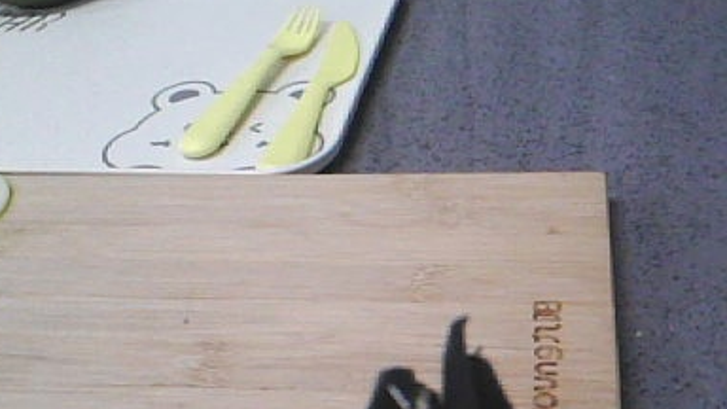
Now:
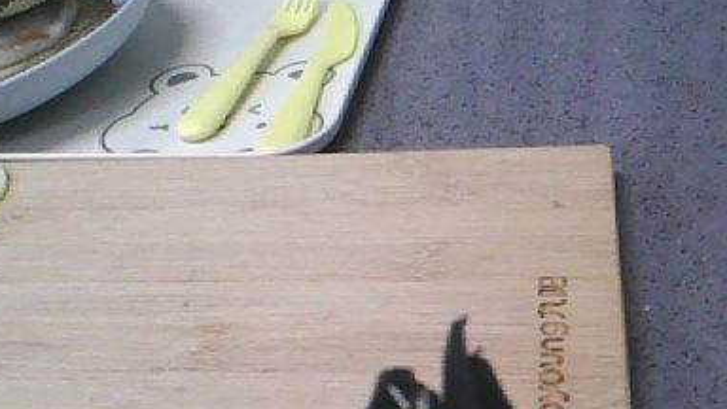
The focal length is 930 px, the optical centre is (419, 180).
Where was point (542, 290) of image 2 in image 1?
[537, 315]
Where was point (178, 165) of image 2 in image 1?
[179, 182]
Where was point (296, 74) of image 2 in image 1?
[297, 94]
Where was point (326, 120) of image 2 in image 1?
[327, 140]
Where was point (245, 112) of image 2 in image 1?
[246, 130]
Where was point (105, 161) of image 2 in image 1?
[106, 176]
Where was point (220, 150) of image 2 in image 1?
[221, 168]
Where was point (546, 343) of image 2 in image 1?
[540, 367]
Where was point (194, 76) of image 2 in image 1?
[196, 93]
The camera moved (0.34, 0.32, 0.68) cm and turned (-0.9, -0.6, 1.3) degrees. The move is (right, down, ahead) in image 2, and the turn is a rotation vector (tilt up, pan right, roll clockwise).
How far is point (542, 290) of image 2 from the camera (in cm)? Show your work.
Same point in image 1: (537, 315)
Lens distortion: small
Without the rotation = (537, 315) rotated by (0.9, 0.6, -1.3) degrees = (550, 297)
Shift in x = 550 - 542 = 8 px, too small to triangulate
Estimated depth: about 32.9 cm
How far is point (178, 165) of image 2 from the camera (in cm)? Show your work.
Same point in image 1: (179, 182)
Lens distortion: small
Without the rotation = (179, 182) rotated by (0.9, 0.6, -1.3) degrees = (189, 173)
Shift in x = 189 - 178 = 11 px
Pixels from centre = 189 - 419 = -230 px
Depth = (focal length * move right - pixels from centre * move ahead) / shift = (930 * 0.34 - (-230) * 0.68) / 11 = (316.2 - (-156.4)) / 11 = 472.6 / 11 = 43.0 cm
